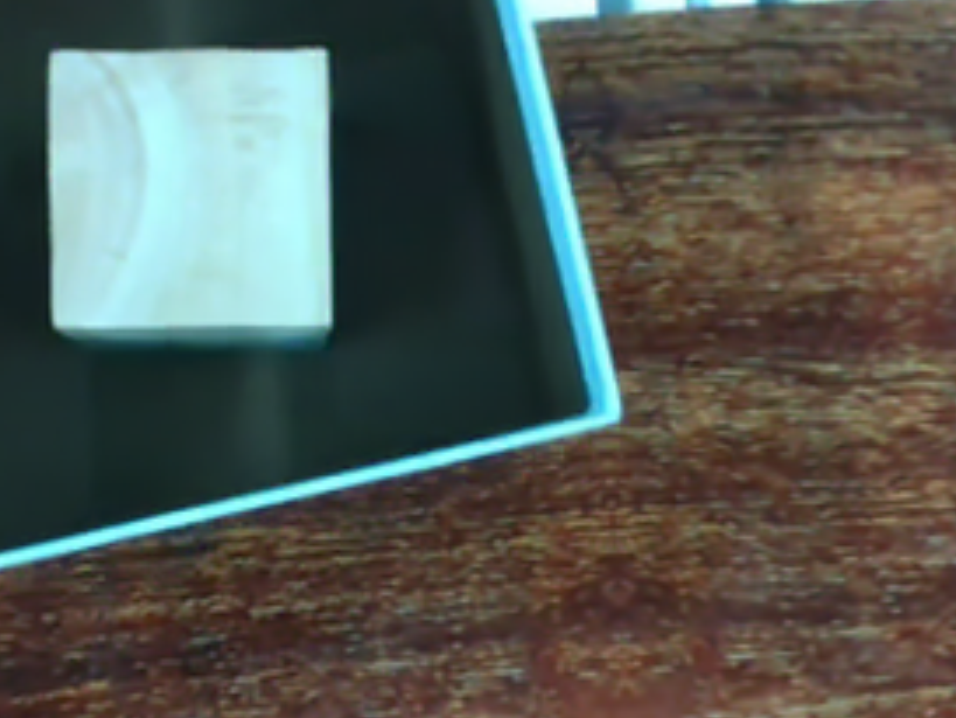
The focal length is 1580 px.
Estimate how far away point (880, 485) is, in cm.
40.3
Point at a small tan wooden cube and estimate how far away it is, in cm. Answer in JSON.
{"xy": [183, 190], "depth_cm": 33.6}
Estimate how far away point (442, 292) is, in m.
0.40
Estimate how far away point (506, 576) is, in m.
0.40
